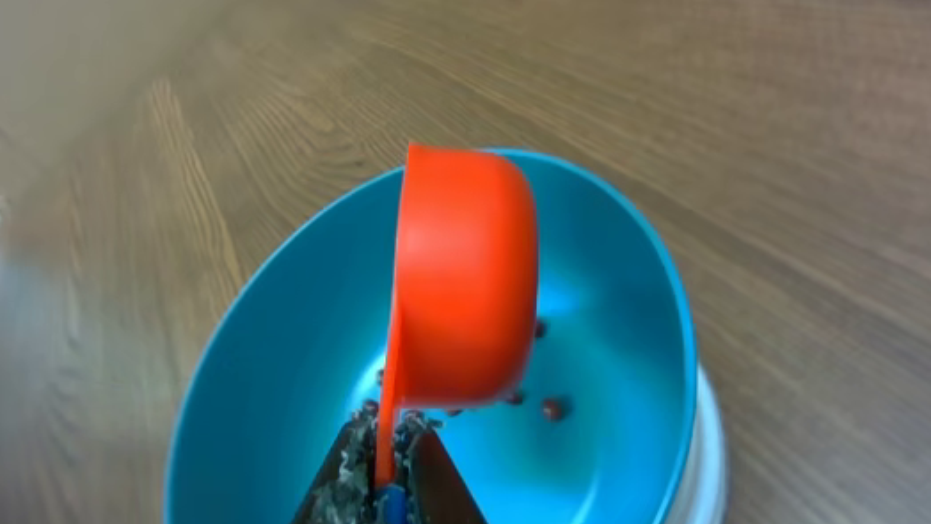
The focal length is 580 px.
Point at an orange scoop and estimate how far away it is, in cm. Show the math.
Position in the image: (466, 265)
Endpoints: (392, 314), (532, 328)
Span in the image = √((532 − 392)² + (328 − 314)²) = 141 px
Real span ≈ 2.9 cm
Depth = focal length × real span / span in the image = 580 × 2.9 / 141 = 11.9 cm
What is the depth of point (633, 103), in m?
0.330
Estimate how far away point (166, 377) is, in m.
0.394
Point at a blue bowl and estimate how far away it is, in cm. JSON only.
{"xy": [572, 478], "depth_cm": 18.2}
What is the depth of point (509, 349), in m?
0.114
